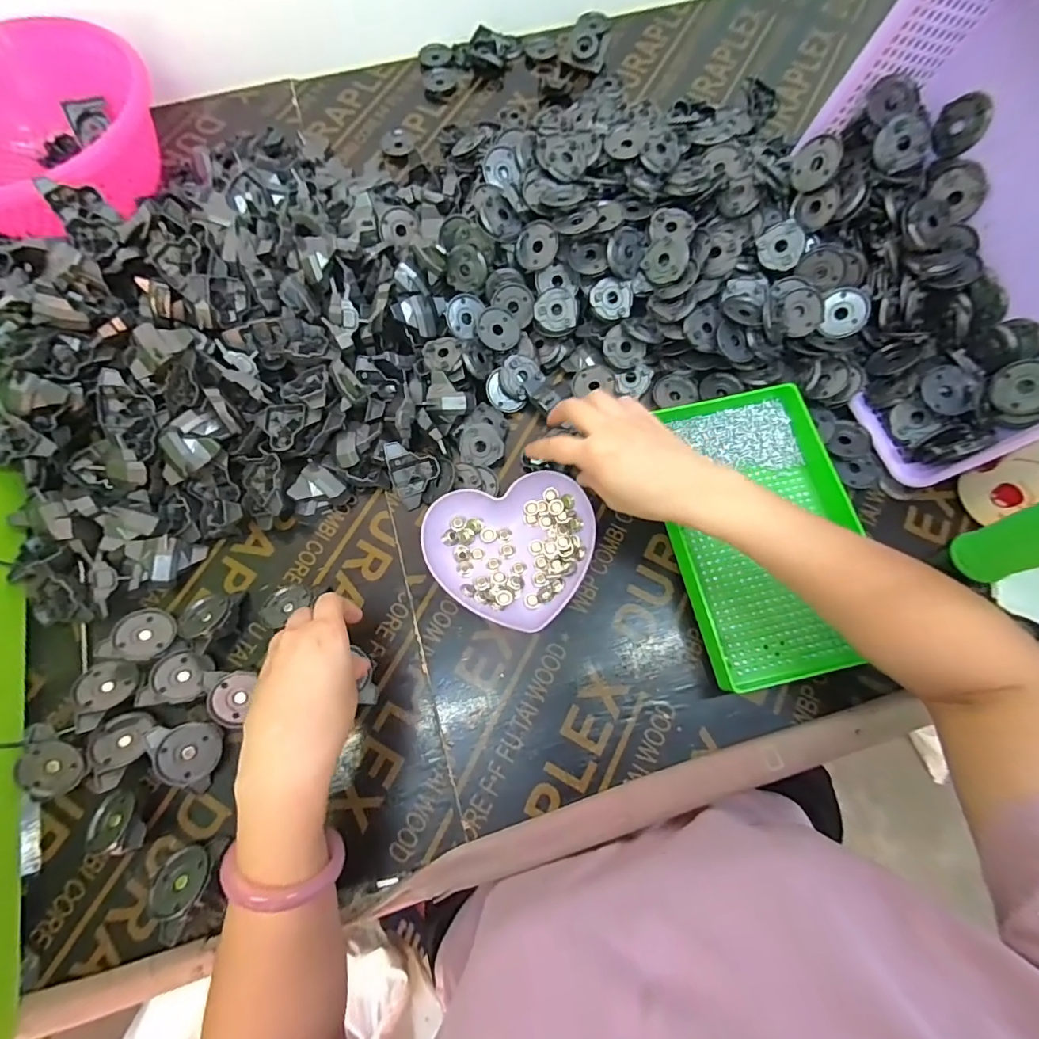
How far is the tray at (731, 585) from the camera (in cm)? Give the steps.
Opposite edges: (730, 395), (802, 680)
Physical span ≈ 25.9 cm
Span in the image = √((802 - 730)² + (680 - 395)²) = 294 px
Focal length ≈ 500 px
Distance = focal length × physical span / span in the image = 500 × 25.9 / 294 = 44.0 cm
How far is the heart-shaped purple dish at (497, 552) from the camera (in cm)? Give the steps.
Opposite edges: (421, 551), (594, 551)
Physical span ≈ 15.3 cm
Span in the image = 594 - 421 = 173 px
Distance = focal length × physical span / span in the image = 500 × 15.3 / 173 = 44.2 cm
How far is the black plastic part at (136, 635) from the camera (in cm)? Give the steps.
Opposite edges: (100, 643), (173, 642)
Physical span ≈ 6.2 cm
Span in the image = √((173 - 100)² + (643 - 642)²) = 73 px
Distance = focal length × physical span / span in the image = 500 × 6.2 / 73 = 42.5 cm
